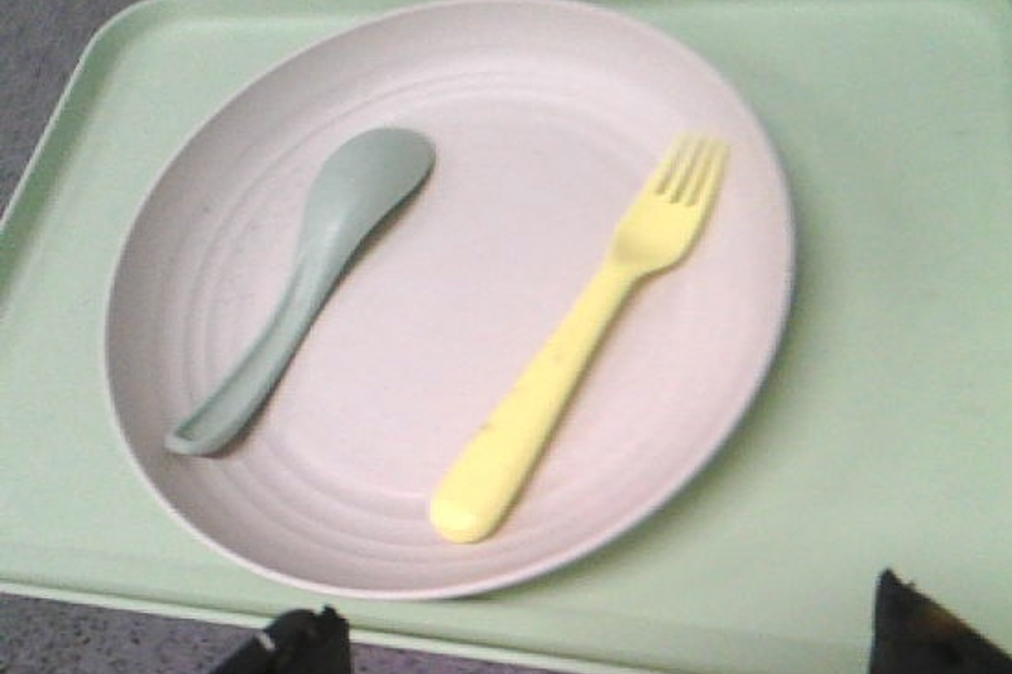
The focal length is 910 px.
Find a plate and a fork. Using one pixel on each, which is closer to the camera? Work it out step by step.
Plate: pixel (547, 100), depth ≈ 35.3 cm
Fork: pixel (658, 229), depth ≈ 31.5 cm
Comparison: 31.5 < 35.3
Closer: fork
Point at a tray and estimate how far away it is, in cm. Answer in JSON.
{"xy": [900, 442], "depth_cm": 27.2}
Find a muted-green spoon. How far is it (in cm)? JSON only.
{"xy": [379, 168], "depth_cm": 33.4}
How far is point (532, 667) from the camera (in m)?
0.263
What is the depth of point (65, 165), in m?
0.384
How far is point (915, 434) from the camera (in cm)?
27.2
